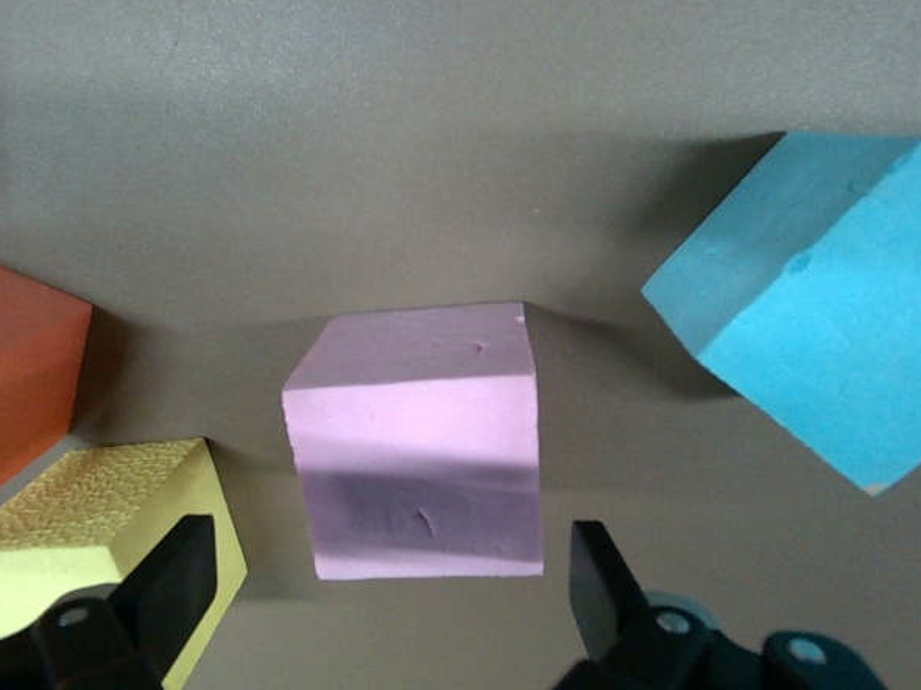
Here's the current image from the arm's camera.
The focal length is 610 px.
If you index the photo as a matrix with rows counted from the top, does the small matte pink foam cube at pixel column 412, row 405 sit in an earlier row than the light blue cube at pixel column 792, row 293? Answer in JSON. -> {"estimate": "no"}
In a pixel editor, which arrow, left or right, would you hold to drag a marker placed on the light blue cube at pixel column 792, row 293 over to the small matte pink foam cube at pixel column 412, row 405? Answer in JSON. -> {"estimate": "left"}
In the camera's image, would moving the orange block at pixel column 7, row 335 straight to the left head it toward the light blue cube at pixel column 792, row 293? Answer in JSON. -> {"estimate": "no"}
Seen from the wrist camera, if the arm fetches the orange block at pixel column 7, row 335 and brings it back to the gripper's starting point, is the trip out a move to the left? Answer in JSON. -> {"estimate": "yes"}
